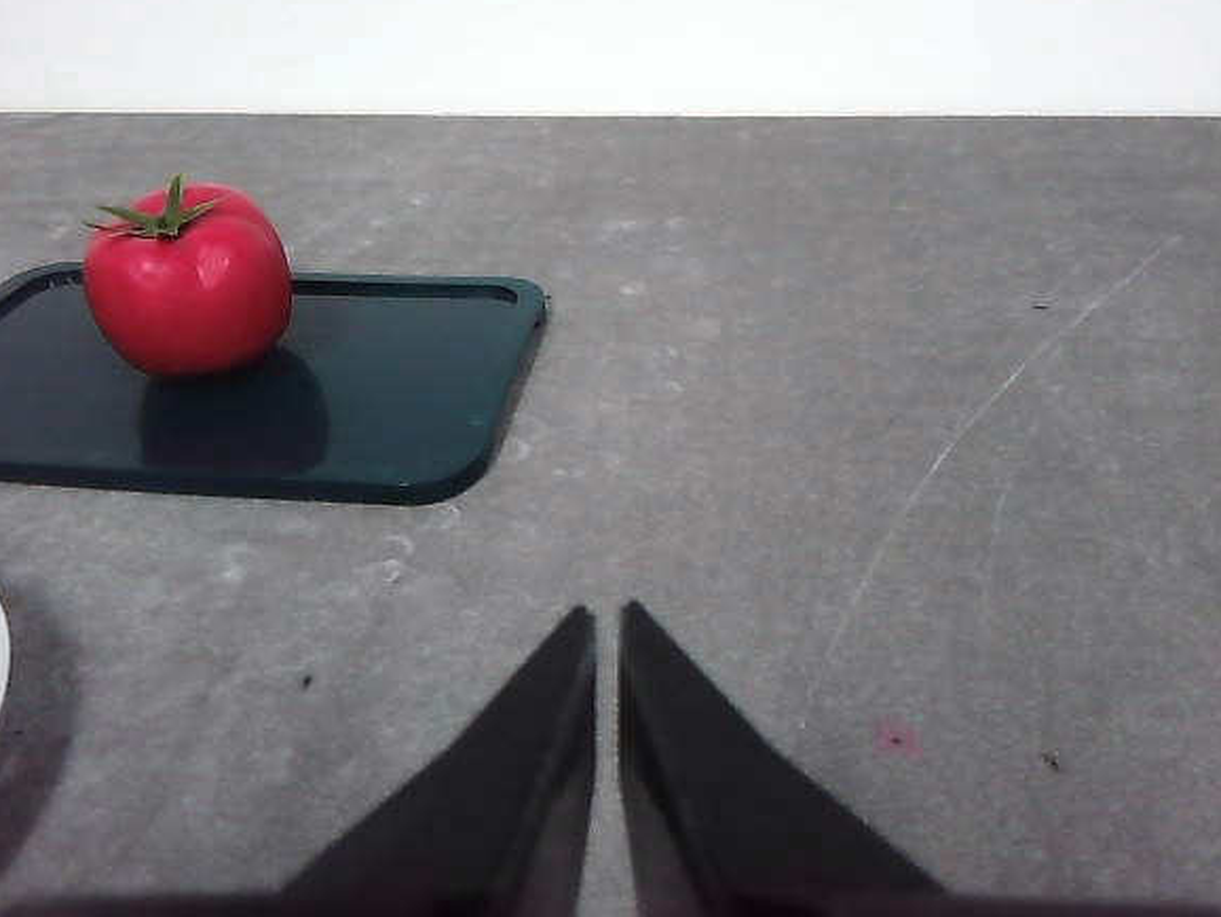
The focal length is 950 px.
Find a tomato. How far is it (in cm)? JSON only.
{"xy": [189, 292], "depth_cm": 36.1}
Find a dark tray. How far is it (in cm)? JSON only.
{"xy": [381, 398], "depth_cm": 38.1}
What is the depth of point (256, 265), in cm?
37.7
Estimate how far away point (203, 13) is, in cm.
68.5
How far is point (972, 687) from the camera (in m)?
0.258
